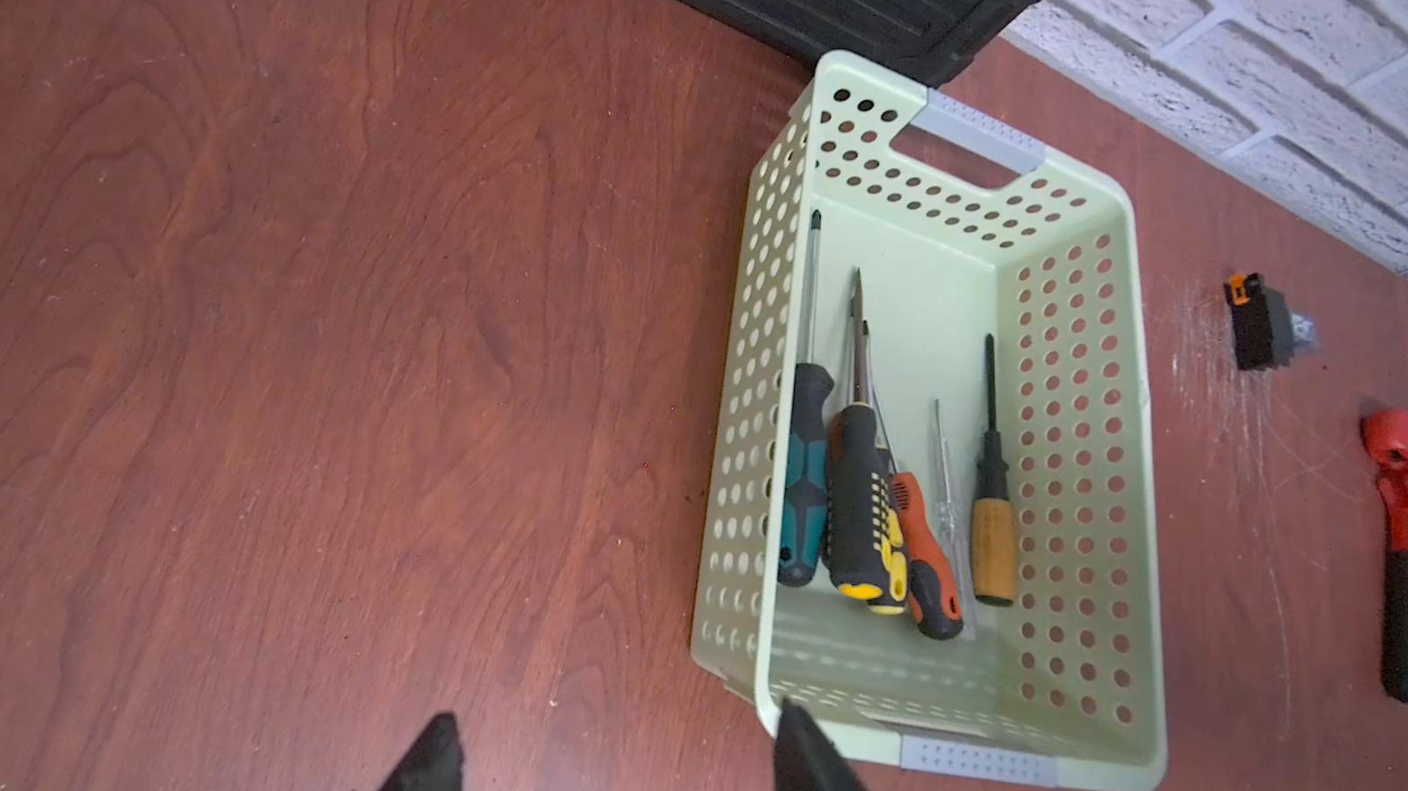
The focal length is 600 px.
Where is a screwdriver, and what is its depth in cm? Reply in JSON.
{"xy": [990, 513], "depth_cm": 35.4}
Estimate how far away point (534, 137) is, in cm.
33.3
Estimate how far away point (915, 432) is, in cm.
36.6
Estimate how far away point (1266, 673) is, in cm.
41.2
